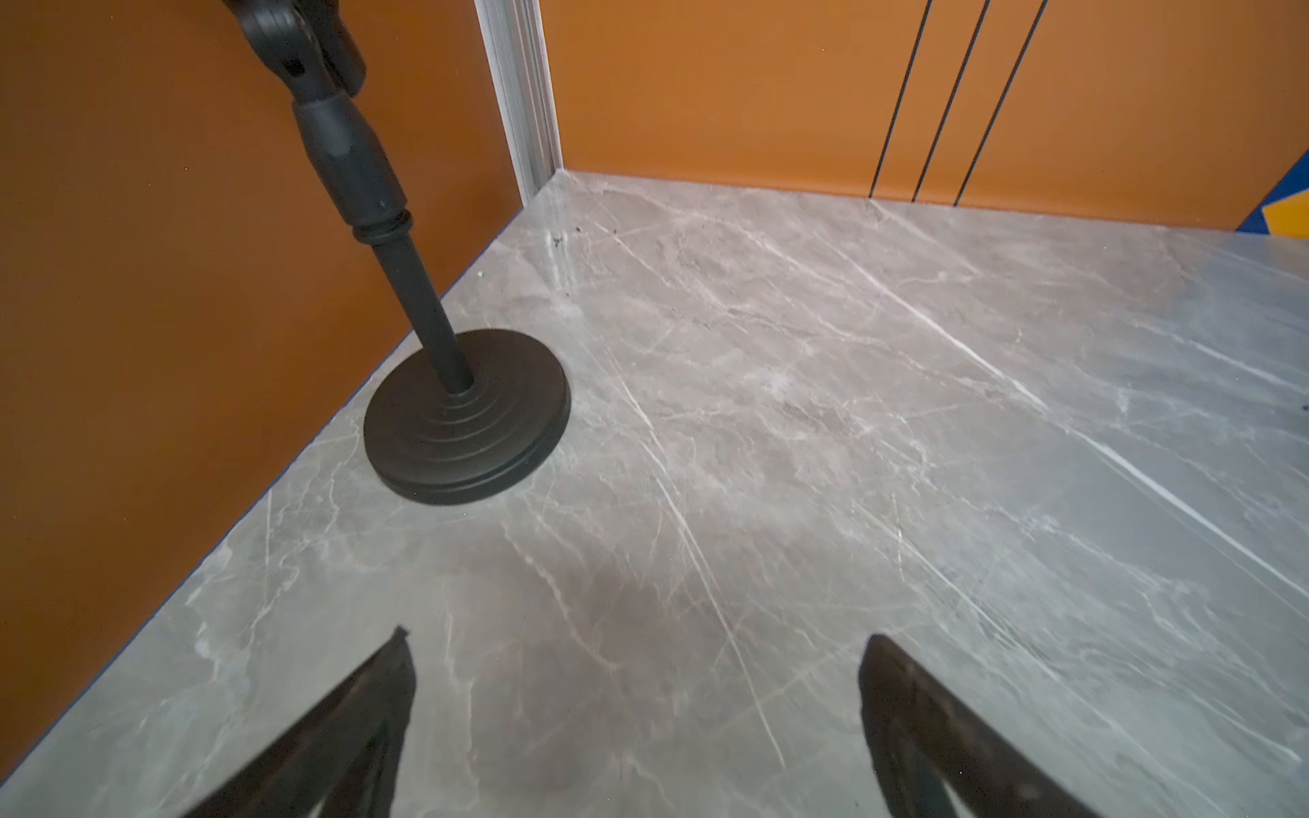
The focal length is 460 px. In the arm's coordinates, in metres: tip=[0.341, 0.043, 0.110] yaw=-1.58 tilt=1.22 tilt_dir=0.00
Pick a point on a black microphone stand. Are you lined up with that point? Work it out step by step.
Black microphone stand: pixel (468, 417)
Going straight down, the gripper lands at: (652, 743)
Gap right in the picture: about -0.094 m
Gap up in the picture: about 0.132 m
Picture right, in the arm's axes = (cos(yaw), sin(yaw)) = (cos(-1.58), sin(-1.58)) = (-0.009, -1.000)
Picture up, in the arm's axes = (-sin(yaw), cos(yaw)) = (1.000, -0.009)
Move = gap right * picture right + gap up * picture up = -0.094 * (-0.009, -1.000) + 0.132 * (1.000, -0.009) = (0.133, 0.093) m
Target = tip + move = (0.341, 0.043) + (0.133, 0.093) = (0.474, 0.136) m
Length of the move = sqrt(0.133^2 + 0.093^2) = 0.162 m
Lined up (within 0.02 m)? 0.162 >= 0.02, so no
